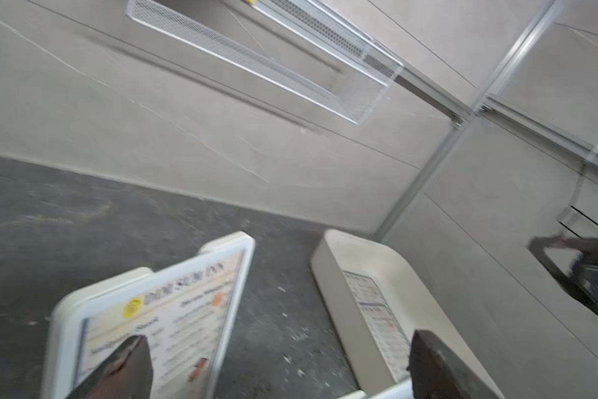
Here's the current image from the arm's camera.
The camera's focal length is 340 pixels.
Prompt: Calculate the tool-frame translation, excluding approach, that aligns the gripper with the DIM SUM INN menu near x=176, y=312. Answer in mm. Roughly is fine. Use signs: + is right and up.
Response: -77, -116

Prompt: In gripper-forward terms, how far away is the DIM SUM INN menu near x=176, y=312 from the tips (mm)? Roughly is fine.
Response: 114

